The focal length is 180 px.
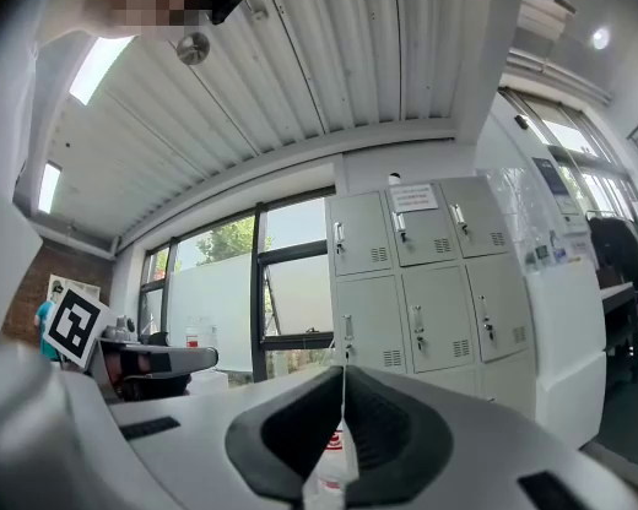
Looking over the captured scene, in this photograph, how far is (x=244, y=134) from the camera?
64.14 inches

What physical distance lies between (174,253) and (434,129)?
3.72 meters

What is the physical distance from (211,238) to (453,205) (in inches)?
105.37

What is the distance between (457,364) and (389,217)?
718mm

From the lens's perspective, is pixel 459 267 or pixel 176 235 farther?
pixel 176 235

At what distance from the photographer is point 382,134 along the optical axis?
58.83 inches

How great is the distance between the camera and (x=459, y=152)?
1.33m

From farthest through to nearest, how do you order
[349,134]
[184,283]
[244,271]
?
[184,283]
[244,271]
[349,134]

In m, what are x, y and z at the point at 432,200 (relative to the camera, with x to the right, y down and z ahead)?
(0.547, -0.282, 0.801)

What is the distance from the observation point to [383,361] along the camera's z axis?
64.3 cm

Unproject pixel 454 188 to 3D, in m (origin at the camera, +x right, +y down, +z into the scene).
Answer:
(0.678, -0.363, 0.785)

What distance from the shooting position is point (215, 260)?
7.435 ft

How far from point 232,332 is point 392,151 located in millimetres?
2425

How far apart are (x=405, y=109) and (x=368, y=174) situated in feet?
2.46

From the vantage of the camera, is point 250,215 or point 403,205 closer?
point 403,205

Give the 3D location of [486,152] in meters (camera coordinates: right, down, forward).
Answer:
(1.527, -1.031, 1.243)

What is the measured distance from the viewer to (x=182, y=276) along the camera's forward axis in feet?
7.89

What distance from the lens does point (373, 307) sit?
73.3cm

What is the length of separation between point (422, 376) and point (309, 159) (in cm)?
192.3

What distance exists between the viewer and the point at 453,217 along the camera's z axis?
2.430 ft

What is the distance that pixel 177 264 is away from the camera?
257.2cm

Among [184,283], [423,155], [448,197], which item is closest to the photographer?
[448,197]

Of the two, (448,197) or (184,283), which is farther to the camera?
(184,283)
